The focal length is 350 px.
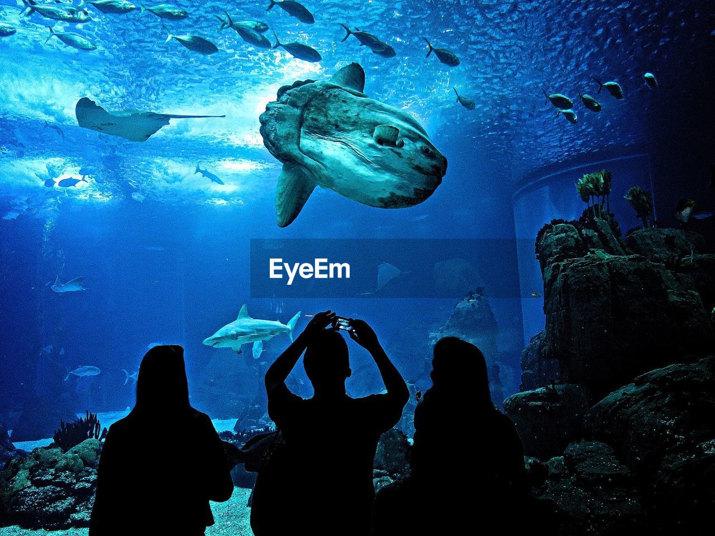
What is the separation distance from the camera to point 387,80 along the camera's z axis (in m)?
13.0

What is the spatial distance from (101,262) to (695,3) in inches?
2015

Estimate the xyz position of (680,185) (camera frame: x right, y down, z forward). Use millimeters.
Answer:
(13458, -3461, 14695)

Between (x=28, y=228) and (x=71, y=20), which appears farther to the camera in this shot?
(x=28, y=228)

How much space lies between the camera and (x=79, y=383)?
28.5m

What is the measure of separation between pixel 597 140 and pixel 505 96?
6.10 metres

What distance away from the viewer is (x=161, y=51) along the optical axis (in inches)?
470

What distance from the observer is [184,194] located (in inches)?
1047

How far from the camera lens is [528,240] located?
21.2 metres

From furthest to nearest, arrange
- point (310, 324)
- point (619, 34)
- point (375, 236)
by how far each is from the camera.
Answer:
point (375, 236) → point (619, 34) → point (310, 324)

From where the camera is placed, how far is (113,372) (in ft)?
107

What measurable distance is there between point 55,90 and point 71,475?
14.3 meters

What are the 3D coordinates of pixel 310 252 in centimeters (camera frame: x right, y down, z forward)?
(-365, -123, 2722)

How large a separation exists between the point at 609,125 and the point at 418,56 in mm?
9361

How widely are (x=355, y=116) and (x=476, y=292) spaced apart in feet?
60.0

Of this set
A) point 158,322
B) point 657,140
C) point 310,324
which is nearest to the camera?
point 310,324

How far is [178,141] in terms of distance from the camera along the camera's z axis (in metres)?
18.0

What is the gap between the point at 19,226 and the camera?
24.9m

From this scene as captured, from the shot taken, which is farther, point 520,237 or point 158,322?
point 158,322

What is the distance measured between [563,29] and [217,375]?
1013 inches

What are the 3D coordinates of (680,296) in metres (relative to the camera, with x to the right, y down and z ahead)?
(5.70, 0.50, 6.21)

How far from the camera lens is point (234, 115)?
15.5 meters

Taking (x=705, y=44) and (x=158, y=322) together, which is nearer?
(x=705, y=44)
